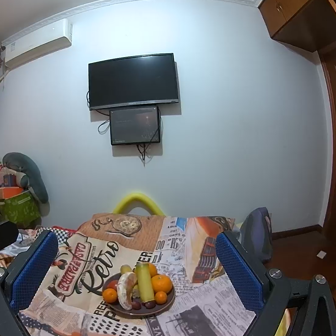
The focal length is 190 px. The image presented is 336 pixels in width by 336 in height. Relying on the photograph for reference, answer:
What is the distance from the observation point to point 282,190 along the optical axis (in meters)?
1.610

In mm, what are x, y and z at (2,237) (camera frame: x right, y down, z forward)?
(-118, 50, 90)

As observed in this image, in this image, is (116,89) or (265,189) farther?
(265,189)

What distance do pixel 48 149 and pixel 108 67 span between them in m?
0.938

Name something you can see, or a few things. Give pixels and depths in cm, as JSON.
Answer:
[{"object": "green cylindrical fruit", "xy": [144, 282], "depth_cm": 41.3}, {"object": "dark bag", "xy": [259, 232], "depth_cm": 137.3}, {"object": "dark brown plate", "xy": [166, 307], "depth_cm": 36.7}, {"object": "browned banana", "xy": [125, 290], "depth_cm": 37.7}]

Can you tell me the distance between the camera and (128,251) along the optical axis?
64.4cm

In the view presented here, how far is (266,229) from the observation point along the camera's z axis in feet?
4.531

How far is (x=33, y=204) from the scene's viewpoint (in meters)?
1.454

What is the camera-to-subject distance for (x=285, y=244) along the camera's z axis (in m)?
1.568

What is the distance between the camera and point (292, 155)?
1.564m

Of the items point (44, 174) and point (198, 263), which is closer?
point (198, 263)

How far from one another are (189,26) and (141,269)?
1877 millimetres

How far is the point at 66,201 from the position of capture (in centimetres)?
158.2

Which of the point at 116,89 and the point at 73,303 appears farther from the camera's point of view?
the point at 116,89

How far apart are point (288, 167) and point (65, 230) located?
1.949 metres

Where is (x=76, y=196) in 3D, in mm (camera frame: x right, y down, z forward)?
(-841, 256, 1577)

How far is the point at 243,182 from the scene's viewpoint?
1588 mm

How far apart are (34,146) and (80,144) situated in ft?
1.719
